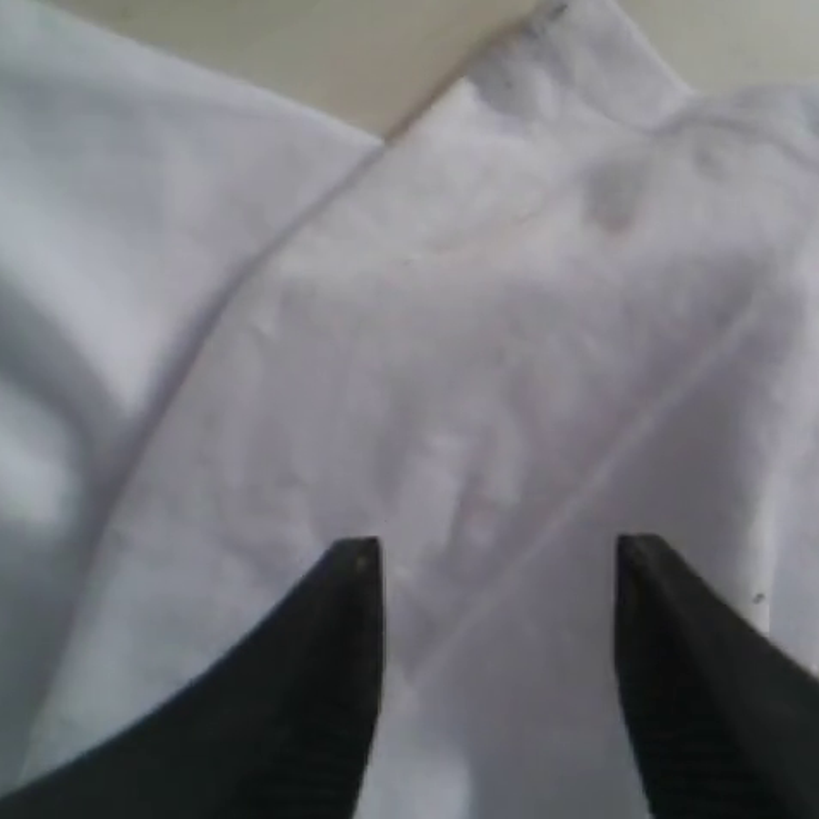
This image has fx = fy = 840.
Before approaching the white cloth at (606, 308), the arm must first move 1 inch right and 0 inches up.
The white cloth at (606, 308) lies at roughly 9 inches from the camera.
